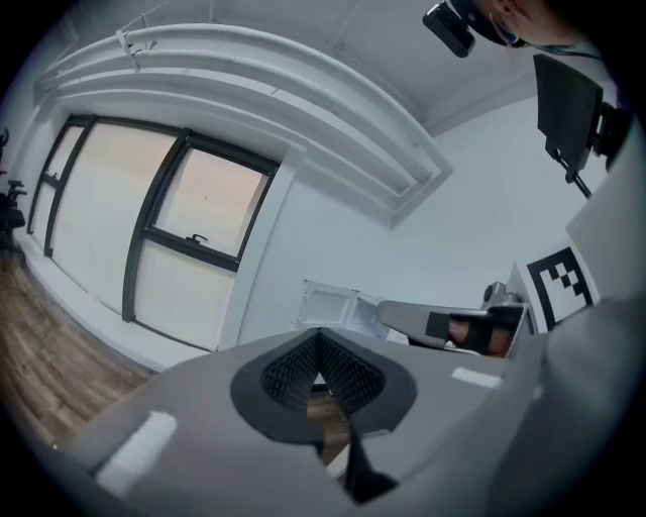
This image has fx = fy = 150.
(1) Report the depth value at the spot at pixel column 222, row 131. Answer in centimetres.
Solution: ~83.9 cm
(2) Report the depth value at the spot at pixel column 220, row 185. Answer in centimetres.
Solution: ~100.1 cm
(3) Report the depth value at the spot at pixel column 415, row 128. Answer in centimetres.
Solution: ~66.5 cm
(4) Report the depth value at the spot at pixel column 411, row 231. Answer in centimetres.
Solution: ~107.7 cm
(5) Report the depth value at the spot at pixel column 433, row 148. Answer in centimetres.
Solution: ~73.7 cm
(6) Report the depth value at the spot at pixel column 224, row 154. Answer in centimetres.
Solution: ~96.5 cm
